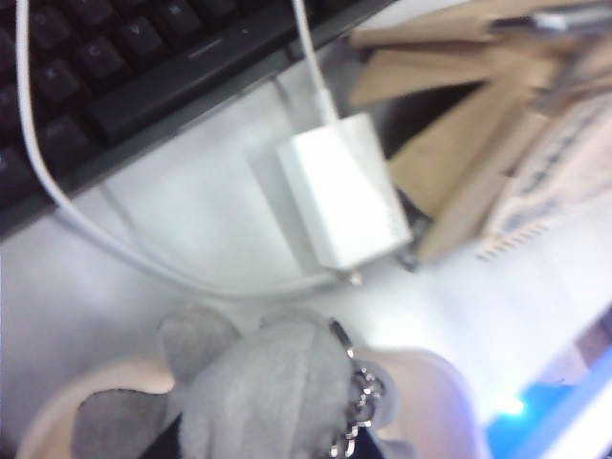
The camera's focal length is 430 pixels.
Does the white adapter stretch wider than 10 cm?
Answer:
nope
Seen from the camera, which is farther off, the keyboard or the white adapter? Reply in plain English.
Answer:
The white adapter is the farther one.
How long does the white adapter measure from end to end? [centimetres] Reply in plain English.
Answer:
around 6.6 cm
